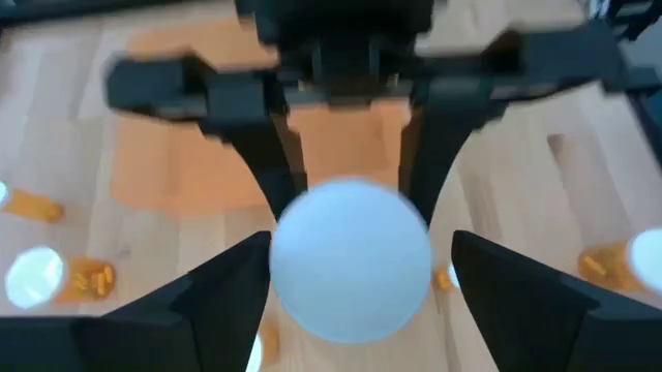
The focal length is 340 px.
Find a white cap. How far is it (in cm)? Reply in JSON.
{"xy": [350, 271], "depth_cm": 9.1}
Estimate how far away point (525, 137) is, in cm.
33.4
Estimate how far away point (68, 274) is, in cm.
26.0
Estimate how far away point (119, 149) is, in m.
0.285
